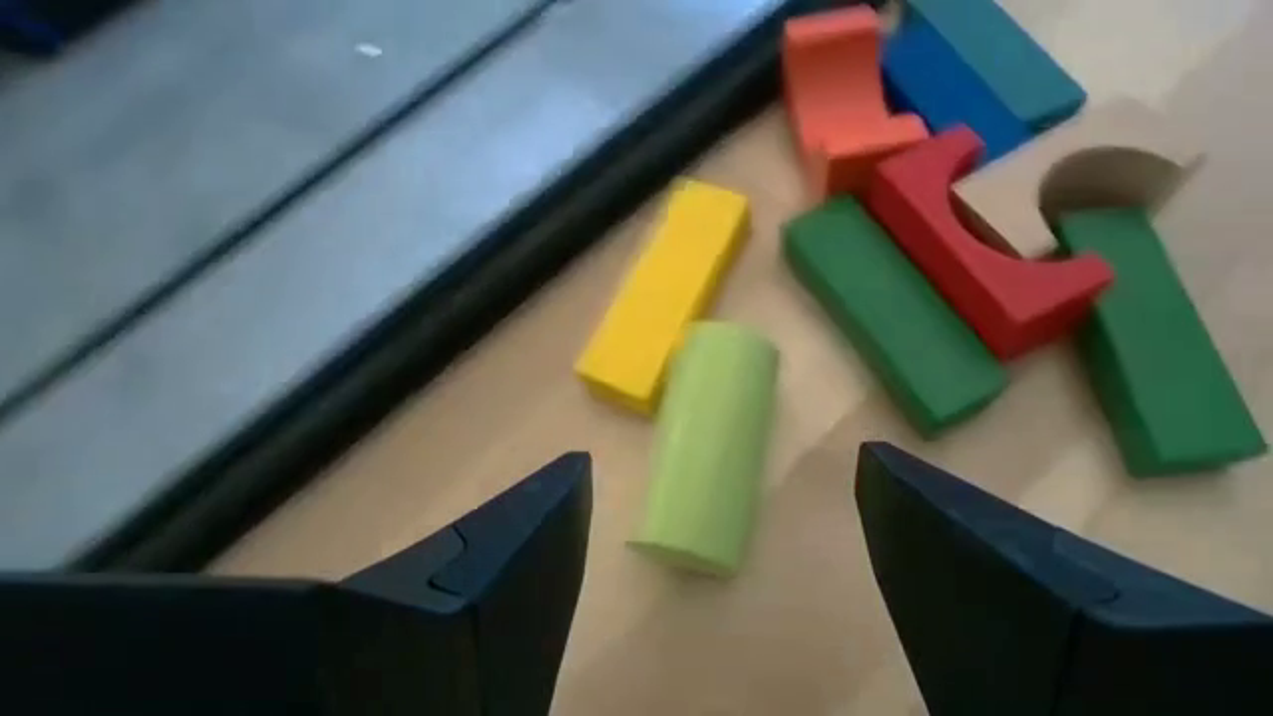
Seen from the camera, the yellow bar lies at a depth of 194 millimetres.
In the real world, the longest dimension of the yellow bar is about 78 millimetres.
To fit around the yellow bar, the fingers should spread 27 millimetres.
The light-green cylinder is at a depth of 160 millimetres.
